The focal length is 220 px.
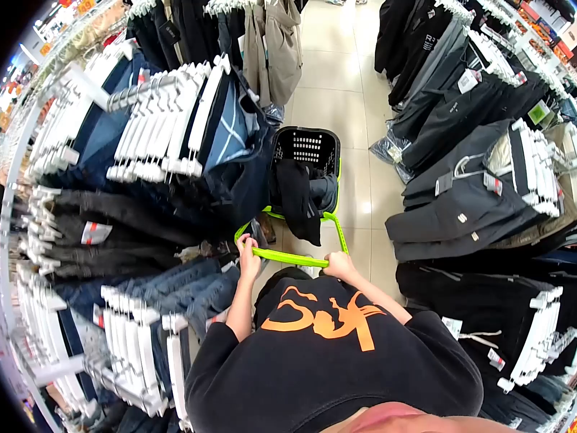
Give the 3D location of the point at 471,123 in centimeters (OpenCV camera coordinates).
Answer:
(87.8, -47.9, 73.3)

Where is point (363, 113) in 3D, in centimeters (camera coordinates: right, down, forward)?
(59.6, -84.7, 160.1)

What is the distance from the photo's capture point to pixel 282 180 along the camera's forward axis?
1.017 m

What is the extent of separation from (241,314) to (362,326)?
30.7cm

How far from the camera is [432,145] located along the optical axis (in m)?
1.065

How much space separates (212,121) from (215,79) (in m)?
0.097

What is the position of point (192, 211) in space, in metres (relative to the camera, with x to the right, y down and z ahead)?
(-0.240, -0.015, 0.516)

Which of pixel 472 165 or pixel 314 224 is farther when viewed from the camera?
pixel 314 224

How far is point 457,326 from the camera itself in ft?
1.933

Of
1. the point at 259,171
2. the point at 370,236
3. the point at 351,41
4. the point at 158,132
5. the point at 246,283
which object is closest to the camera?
the point at 158,132

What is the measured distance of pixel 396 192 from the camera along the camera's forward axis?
4.558 ft

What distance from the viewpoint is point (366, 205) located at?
4.781ft

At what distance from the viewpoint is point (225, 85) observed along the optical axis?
45.3 cm

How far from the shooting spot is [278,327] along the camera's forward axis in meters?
0.279

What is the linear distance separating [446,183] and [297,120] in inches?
48.33

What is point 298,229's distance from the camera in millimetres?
1057

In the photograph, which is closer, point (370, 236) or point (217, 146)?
point (217, 146)

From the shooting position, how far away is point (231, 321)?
455mm

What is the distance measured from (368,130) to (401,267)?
1058 mm

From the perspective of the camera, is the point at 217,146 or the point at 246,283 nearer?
the point at 217,146

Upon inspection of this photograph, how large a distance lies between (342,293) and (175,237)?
1.696ft

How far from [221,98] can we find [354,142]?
130.7 cm

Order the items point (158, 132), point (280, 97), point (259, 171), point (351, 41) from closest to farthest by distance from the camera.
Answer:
1. point (158, 132)
2. point (259, 171)
3. point (280, 97)
4. point (351, 41)
